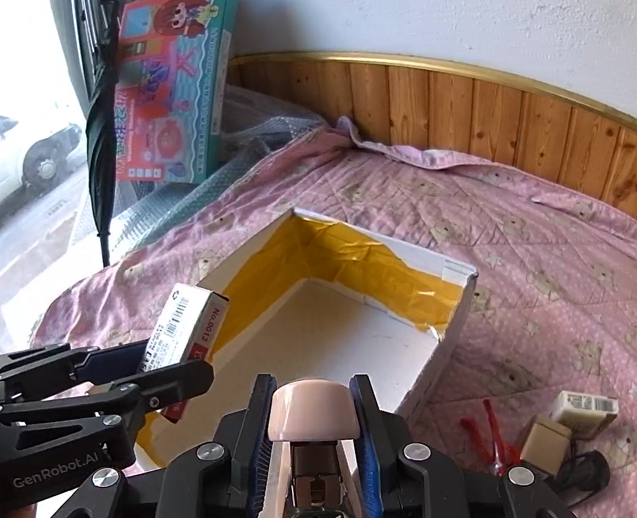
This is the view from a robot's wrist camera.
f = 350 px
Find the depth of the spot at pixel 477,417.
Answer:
Somewhere near 309 mm.
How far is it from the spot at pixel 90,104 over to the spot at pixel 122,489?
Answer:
approx 826 mm
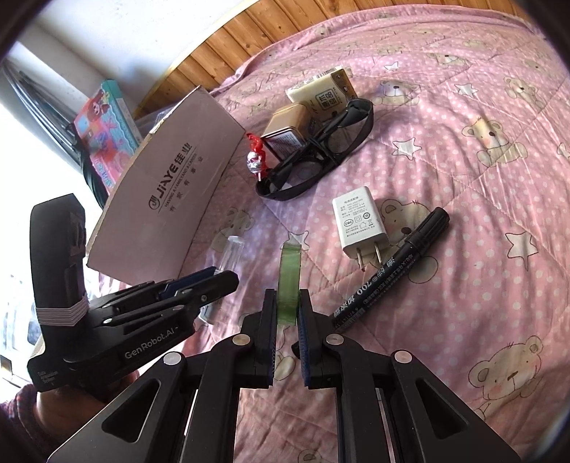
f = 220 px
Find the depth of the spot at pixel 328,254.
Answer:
Somewhere near 167 mm.
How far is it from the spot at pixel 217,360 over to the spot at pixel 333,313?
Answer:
approx 84 mm
